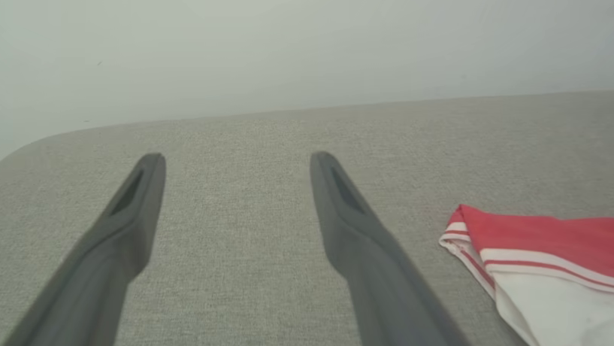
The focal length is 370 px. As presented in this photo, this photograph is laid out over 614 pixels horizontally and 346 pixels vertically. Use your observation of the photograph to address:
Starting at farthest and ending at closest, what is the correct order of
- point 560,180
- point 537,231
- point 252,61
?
point 252,61
point 560,180
point 537,231

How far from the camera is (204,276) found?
0.838 ft

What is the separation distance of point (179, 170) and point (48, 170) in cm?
16.9

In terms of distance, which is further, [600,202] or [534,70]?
[534,70]

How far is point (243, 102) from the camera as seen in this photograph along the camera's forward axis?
0.658m

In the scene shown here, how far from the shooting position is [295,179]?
0.343 metres

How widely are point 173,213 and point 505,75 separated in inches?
24.38

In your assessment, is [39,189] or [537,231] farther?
[39,189]

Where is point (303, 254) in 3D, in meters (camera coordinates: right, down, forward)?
(-0.003, 0.058, 0.271)

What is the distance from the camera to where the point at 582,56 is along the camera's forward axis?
0.663m

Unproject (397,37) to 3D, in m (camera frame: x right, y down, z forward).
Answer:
(0.150, -0.224, 0.616)

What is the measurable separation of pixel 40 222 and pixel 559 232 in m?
0.415

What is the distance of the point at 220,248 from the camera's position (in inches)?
10.85

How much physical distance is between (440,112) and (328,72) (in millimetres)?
240

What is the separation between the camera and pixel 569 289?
0.767 ft

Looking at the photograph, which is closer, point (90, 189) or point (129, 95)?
point (90, 189)

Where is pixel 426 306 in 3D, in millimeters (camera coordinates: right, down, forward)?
(20, 22, 67)

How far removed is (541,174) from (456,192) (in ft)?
0.268

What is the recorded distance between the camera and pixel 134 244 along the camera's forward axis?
78mm

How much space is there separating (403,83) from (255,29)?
0.900 ft

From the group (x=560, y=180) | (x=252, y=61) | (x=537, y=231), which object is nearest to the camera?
(x=537, y=231)

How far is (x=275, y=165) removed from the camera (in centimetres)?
36.5

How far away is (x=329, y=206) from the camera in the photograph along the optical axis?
0.090 meters
